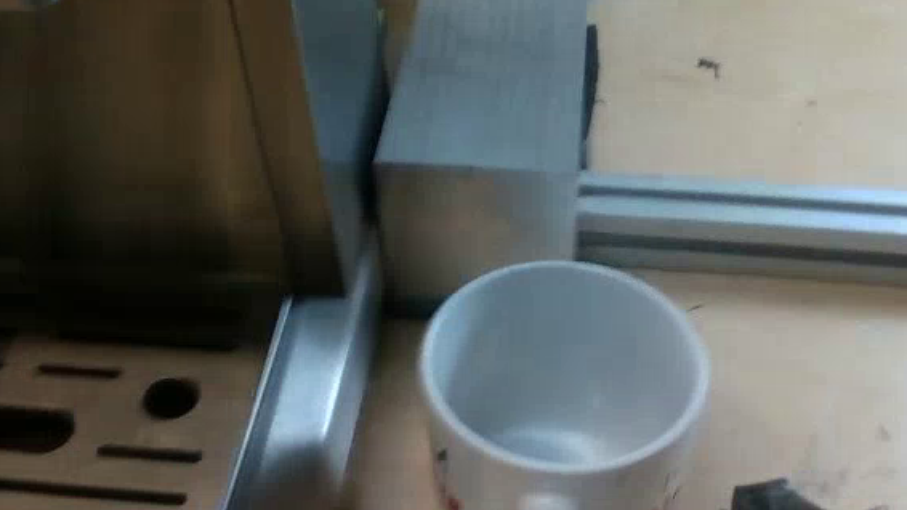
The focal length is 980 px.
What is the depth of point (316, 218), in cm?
33.1
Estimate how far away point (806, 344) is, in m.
0.400
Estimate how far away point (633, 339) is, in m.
0.306
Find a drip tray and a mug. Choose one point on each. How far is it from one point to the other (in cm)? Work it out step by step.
Drip tray: pixel (42, 445), depth ≈ 32.1 cm
Mug: pixel (564, 372), depth ≈ 33.4 cm
Difference in the image plane ≈ 17.4 cm
Depth difference = 33.4 - 32.1 = 1.3 cm
Straight-line distance = sqrt(difference in the image plane^2 + depth difference^2) = sqrt(17.4^2 + 1.3^2) = 17.4 cm
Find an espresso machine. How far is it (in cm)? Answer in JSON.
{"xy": [138, 292], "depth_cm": 35.3}
